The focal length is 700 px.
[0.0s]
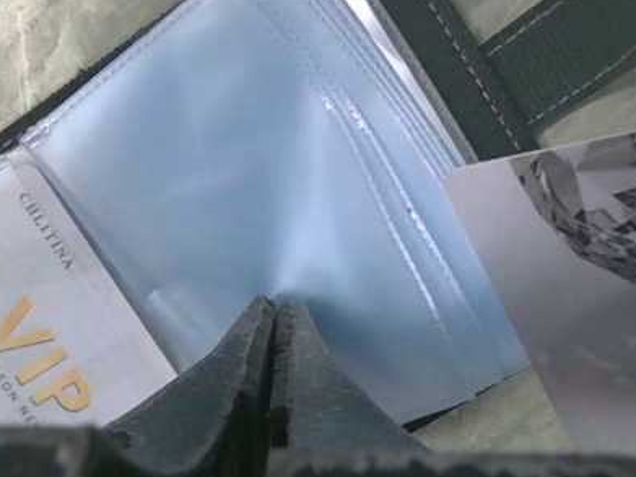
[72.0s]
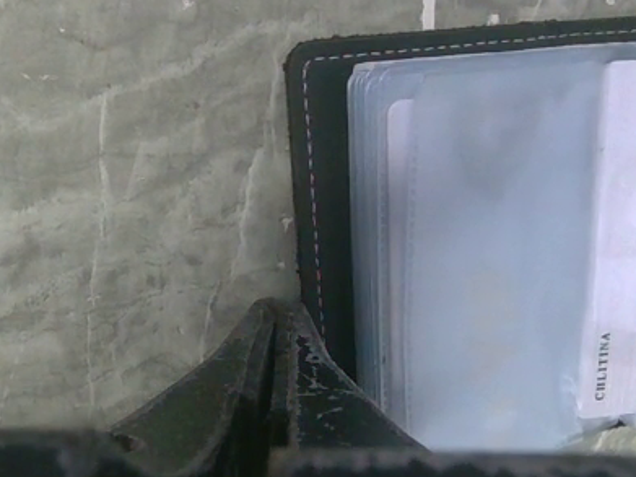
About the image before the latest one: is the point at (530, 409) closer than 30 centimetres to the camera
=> yep
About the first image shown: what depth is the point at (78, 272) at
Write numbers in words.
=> fifteen centimetres
